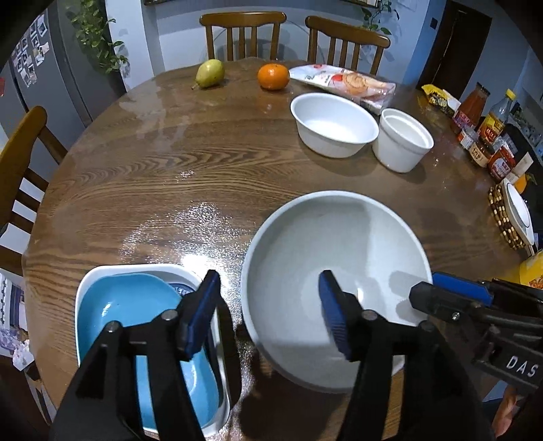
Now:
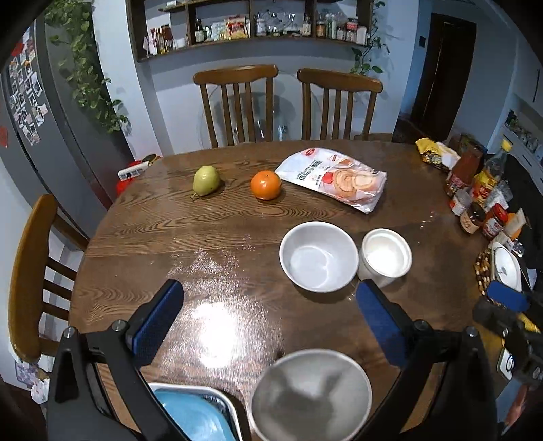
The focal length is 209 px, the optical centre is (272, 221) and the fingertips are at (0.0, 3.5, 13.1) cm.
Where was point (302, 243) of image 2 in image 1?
[314, 107]
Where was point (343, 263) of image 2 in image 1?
[360, 127]
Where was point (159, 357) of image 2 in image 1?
[121, 239]
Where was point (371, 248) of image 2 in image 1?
[389, 122]
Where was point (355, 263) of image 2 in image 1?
[374, 128]
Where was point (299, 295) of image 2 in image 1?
[310, 163]
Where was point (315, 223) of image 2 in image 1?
[328, 95]
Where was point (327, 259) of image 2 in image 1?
[342, 122]
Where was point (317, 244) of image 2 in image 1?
[331, 112]
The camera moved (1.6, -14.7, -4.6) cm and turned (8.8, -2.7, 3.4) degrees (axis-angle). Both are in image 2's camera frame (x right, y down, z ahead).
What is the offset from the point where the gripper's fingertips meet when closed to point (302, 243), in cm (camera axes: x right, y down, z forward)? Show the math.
In image 1: (314, 107)
Lens distortion: too large to triangulate
Depth ≈ 33.1 cm
Right of the camera = (x - centre x) * depth / focal length = (302 - 272) * 33.1 / 209 = 4.8 cm
Down from the camera = (y - centre y) * depth / focal length = (243 - 221) * 33.1 / 209 = 3.5 cm
From the fingertips = (right, down, depth) - fingertips = (4.8, 3.5, 33.1) - (0.0, 3.5, 13.1) = (4.8, 0.0, 20.0) cm
Between the fingers? no
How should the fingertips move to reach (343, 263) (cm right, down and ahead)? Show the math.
In image 1: (360, 127)
Lens distortion: too large to triangulate
Depth ≈ 30.3 cm
Right of the camera ≈ 10.8 cm
Down from the camera ≈ 6.3 cm
From the fingertips = (right, down, depth) - fingertips = (10.8, 6.3, 30.3) - (0.0, 3.5, 13.1) = (10.8, 2.8, 17.2) cm
Between the fingers? no
